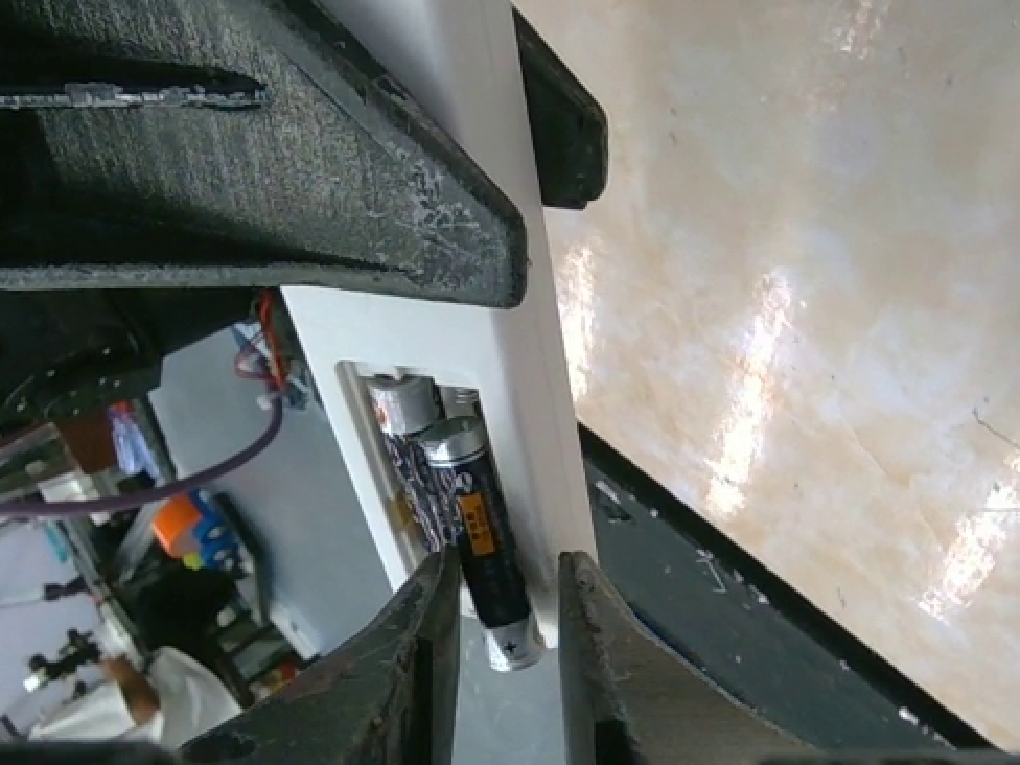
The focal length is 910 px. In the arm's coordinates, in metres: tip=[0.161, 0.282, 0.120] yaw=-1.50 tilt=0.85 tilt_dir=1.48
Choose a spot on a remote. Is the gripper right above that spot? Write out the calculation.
Remote: at (525, 381)
Going straight down, the gripper lands at: (509, 565)
Gap right in the picture: about 0.001 m
Gap up in the picture: about 0.036 m
Picture right, in the arm's axes = (cos(yaw), sin(yaw)) = (cos(-1.50), sin(-1.50)) = (0.071, -0.997)
Picture up, in the arm's axes = (-sin(yaw), cos(yaw)) = (0.997, 0.071)
Move = gap right * picture right + gap up * picture up = 0.001 * (0.071, -0.997) + 0.036 * (0.997, 0.071) = (0.036, 0.002) m
New position = tip + move = (0.161, 0.282) + (0.036, 0.002) = (0.197, 0.284) m
Distance to move = sqrt(0.036^2 + 0.002^2) = 0.036 m
Lined up (within 0.02 m)? 0.036 >= 0.02, so no
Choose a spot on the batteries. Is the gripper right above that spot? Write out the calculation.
Batteries: at (406, 437)
Going straight down, the gripper lands at: (509, 565)
Gap right in the picture: about -0.014 m
Gap up in the picture: about 0.022 m
Picture right, in the arm's axes = (cos(yaw), sin(yaw)) = (cos(-1.50), sin(-1.50)) = (0.071, -0.997)
Picture up, in the arm's axes = (-sin(yaw), cos(yaw)) = (0.997, 0.071)
Move = gap right * picture right + gap up * picture up = -0.014 * (0.071, -0.997) + 0.022 * (0.997, 0.071) = (0.021, 0.016) m
New position = tip + move = (0.161, 0.282) + (0.021, 0.016) = (0.182, 0.298) m
Distance to move = sqrt(0.021^2 + 0.016^2) = 0.026 m
Lined up (within 0.02 m)? 0.026 >= 0.02, so no
